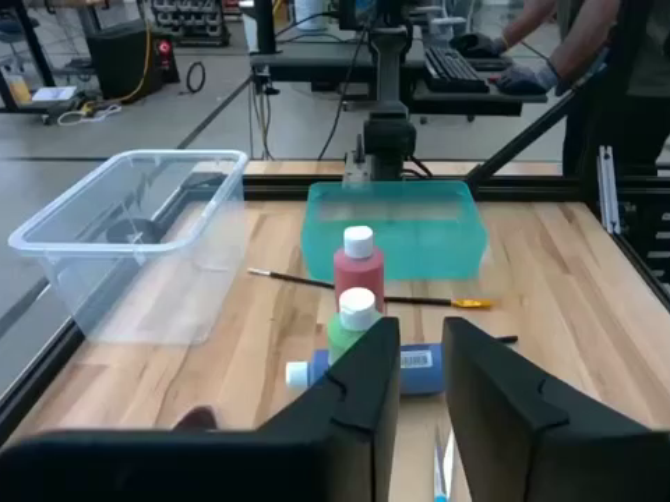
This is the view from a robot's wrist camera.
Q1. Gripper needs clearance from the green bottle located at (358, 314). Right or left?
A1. right

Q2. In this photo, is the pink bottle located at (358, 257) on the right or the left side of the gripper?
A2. left

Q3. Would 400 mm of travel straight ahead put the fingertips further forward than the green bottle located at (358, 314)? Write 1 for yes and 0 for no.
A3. 1

